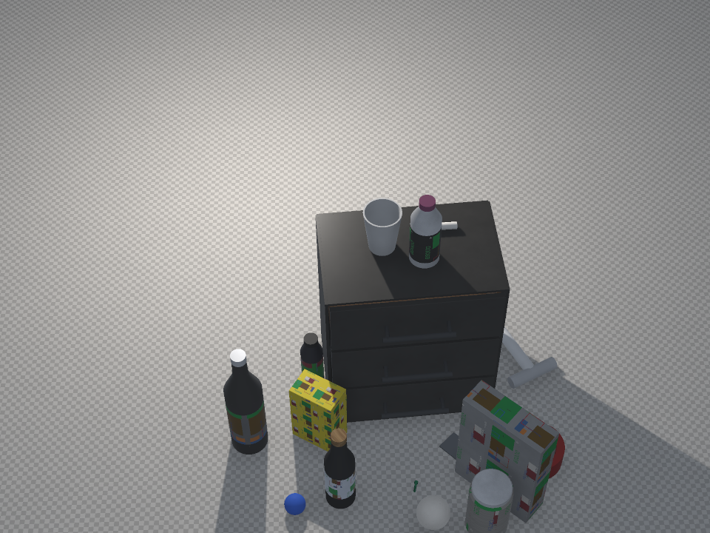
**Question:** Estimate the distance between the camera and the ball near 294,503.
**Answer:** 236 centimetres

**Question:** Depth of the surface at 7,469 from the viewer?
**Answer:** 246 centimetres

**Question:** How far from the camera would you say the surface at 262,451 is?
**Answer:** 249 centimetres

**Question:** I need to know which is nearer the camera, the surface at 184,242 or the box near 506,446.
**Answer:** the box near 506,446

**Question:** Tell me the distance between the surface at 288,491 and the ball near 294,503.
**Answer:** 7 centimetres

